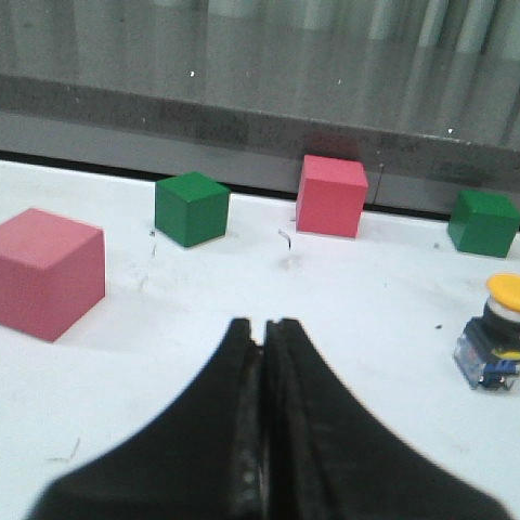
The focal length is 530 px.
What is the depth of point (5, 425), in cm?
28.3
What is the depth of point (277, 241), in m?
0.498
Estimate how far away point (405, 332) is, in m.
0.404
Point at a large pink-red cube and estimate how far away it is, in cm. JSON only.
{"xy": [37, 275], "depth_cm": 31.7}
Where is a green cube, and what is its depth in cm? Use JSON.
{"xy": [191, 203], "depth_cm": 44.2}
